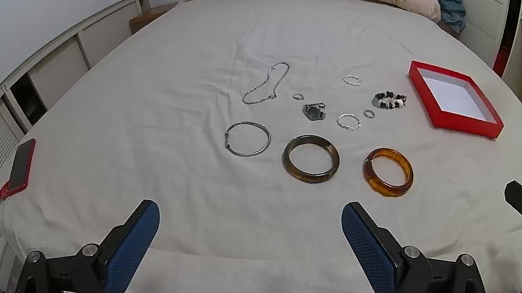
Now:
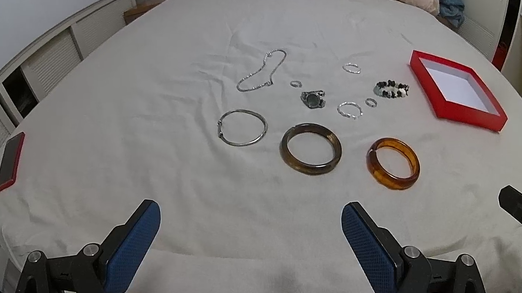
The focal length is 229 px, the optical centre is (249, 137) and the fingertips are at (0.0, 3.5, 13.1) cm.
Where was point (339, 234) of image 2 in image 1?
[337, 235]
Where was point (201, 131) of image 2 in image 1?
[208, 142]
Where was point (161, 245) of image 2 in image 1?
[171, 247]
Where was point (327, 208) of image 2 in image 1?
[326, 212]
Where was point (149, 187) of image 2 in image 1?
[159, 194]
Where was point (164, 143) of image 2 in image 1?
[174, 152]
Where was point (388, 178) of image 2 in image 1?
[382, 186]
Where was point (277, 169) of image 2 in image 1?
[279, 178]
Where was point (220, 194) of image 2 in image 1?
[226, 200]
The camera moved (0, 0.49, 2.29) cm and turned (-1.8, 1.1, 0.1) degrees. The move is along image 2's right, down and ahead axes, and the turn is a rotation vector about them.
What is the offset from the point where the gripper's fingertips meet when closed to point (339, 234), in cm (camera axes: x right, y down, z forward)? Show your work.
Match in image 1: (337, 235)
Lens distortion: too large to triangulate
Estimated depth ≈ 19.9 cm
Right of the camera ≈ 8.9 cm
Down from the camera ≈ 9.6 cm
Offset = (right, down, depth) − fingertips = (8.9, 9.6, 19.9) − (0.0, 3.5, 13.1) = (8.9, 6.1, 6.8) cm
Is that point where the fingertips would close? no
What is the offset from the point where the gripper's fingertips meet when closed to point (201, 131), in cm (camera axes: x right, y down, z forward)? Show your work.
Match in image 1: (208, 142)
Lens distortion: small
With the camera's turn undone = (208, 142) rotated by (1.8, -1.1, -0.1) degrees = (203, 135)
Shift in y = 135 − 131 = 4 px, too small to triangulate
Estimated depth ≈ 31.1 cm
Right of the camera ≈ -6.7 cm
Down from the camera ≈ -0.9 cm
Offset = (right, down, depth) − fingertips = (-6.7, -0.9, 31.1) − (0.0, 3.5, 13.1) = (-6.7, -4.4, 18.0) cm
Is that point where the fingertips would close? no
